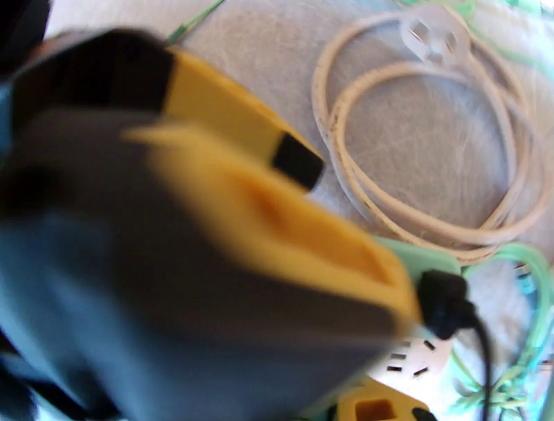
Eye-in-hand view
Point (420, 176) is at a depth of 14 centimeters.
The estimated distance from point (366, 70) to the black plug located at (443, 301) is 12 centimeters.
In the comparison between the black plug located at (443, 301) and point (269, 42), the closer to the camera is the black plug located at (443, 301).
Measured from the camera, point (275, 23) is 14 centimeters away.
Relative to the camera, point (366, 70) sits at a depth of 13 centimeters.
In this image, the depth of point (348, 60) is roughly 13 centimeters.
